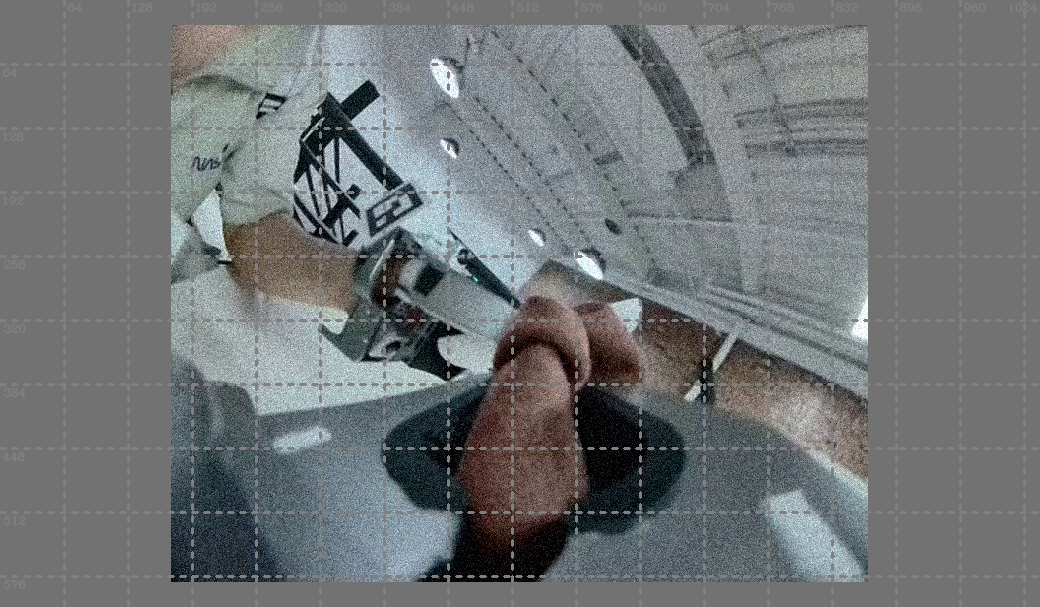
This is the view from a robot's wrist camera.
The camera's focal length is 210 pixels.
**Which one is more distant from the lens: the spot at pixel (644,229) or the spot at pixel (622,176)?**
the spot at pixel (644,229)

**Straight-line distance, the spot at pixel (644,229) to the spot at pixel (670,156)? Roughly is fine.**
roughly 1.7 m

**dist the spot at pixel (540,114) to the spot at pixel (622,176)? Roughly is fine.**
roughly 1.4 m

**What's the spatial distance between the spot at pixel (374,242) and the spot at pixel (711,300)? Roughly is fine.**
roughly 3.4 m

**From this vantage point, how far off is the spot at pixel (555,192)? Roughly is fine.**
roughly 4.3 m

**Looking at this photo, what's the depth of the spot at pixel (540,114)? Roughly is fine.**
roughly 2.1 m

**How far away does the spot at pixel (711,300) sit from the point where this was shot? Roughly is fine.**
roughly 2.3 m

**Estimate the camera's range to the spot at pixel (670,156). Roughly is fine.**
roughly 1.3 m

